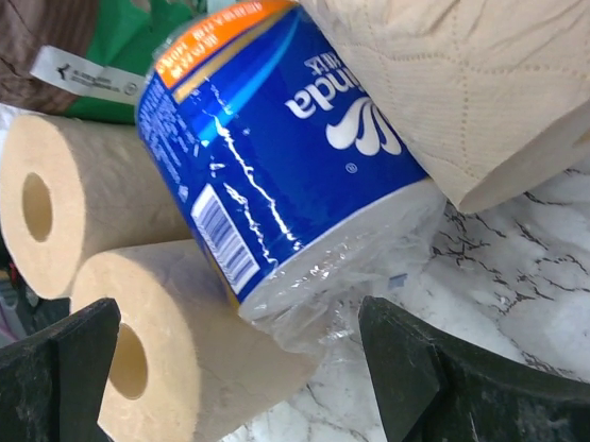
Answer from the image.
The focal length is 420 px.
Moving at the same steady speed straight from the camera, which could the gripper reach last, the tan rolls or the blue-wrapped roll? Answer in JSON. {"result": "the tan rolls"}
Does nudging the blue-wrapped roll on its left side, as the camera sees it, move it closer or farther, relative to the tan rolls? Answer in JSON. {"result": "farther"}
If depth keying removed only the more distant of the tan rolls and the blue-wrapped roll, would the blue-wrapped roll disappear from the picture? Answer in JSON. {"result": "no"}
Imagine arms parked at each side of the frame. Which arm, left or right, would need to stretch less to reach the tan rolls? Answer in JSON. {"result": "left"}
